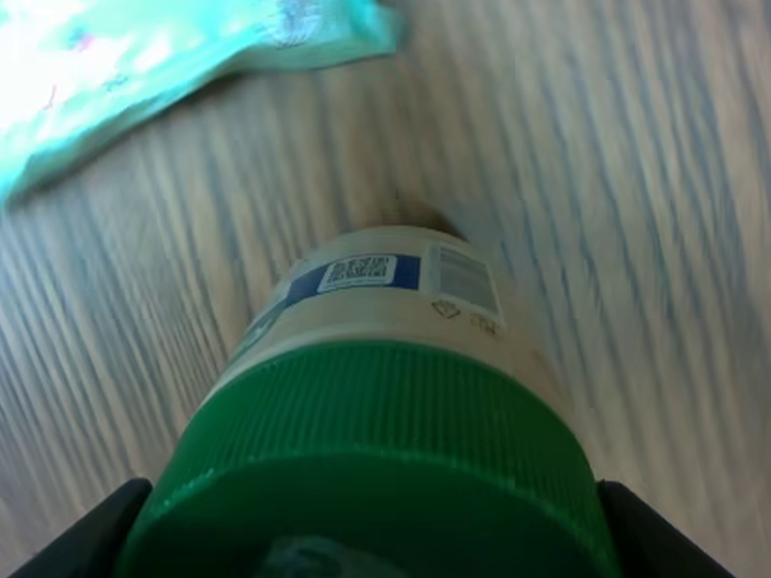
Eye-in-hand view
1. vertical offset, wrist-cam image, gripper line to the Pantree pouch at x=28, y=55
Measure in cm.
up 6.5 centimeters
2. How far ahead along the tool axis is the Pantree pouch at x=28, y=55 from the TCP (cm)?
5.5 centimeters
3. Is the target, the Pantree pouch at x=28, y=55, left or right of where the fingers are?
left
